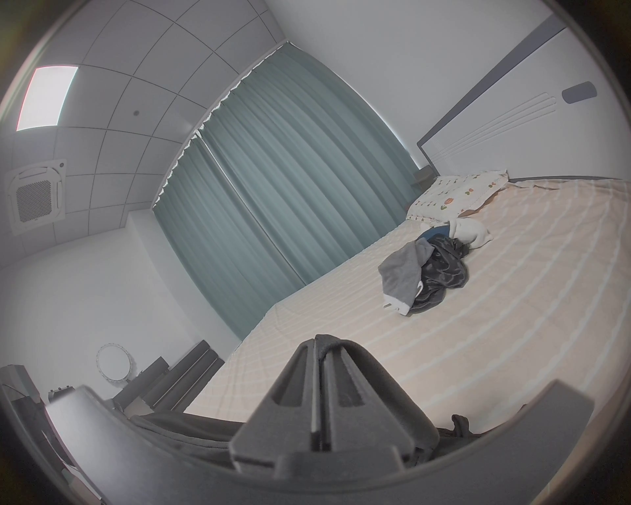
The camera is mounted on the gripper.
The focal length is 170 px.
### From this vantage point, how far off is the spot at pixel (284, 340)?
~0.82 m

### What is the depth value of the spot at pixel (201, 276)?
~2.36 m

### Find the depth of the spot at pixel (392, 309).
~0.51 m

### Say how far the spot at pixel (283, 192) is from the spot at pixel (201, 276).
~1.87 m

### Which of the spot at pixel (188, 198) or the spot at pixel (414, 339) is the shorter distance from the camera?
the spot at pixel (414, 339)

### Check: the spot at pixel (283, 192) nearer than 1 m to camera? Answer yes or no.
no

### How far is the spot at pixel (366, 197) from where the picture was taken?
~1.60 m

